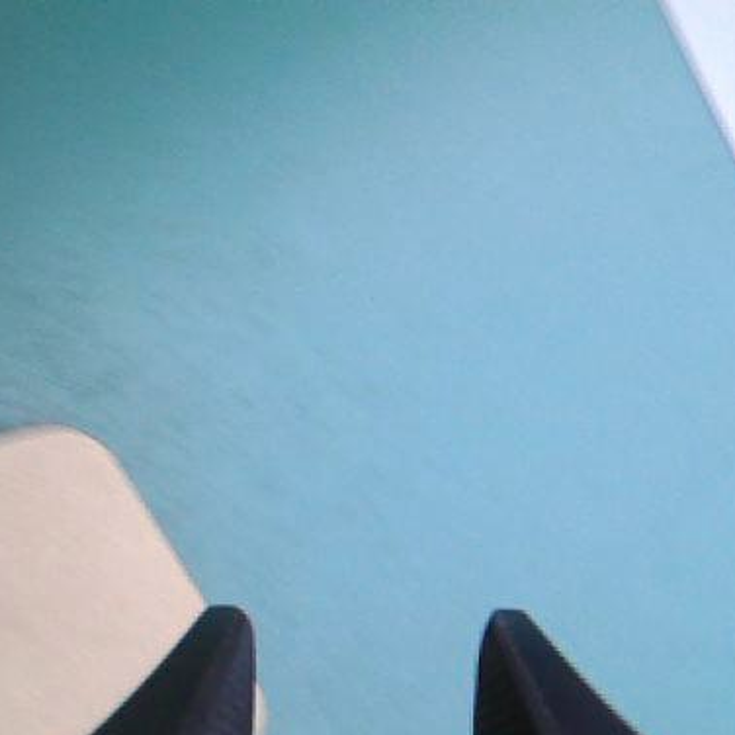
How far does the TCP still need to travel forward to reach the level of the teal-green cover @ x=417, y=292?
22.9 cm.

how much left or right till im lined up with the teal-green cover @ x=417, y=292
2.0 cm to the right.

